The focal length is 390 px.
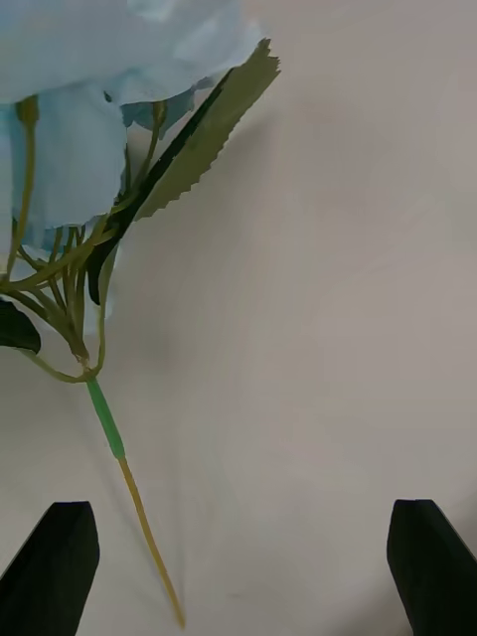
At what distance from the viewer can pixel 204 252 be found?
0.18m

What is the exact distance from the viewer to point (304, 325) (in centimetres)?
19.0

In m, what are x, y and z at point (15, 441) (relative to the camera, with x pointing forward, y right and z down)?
(0.191, -0.107, 0.060)

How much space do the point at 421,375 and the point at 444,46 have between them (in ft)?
0.50

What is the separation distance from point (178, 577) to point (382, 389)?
14.8 cm

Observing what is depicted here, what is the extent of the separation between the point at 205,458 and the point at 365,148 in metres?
0.17

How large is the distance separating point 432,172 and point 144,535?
230 millimetres

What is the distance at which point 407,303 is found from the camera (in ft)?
0.63

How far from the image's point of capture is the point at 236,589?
211mm

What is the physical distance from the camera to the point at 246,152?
0.575 feet

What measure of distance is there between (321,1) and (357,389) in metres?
0.18

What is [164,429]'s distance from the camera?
0.636 ft

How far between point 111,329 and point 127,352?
1.3 cm

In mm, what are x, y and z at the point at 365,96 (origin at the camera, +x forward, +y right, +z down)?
(174, 59, -100)

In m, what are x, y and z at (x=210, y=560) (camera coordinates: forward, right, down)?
(0.207, -0.012, 0.130)

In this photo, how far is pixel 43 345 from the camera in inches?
7.25

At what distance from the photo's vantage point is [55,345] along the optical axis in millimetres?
184

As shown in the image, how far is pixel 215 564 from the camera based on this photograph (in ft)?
0.68
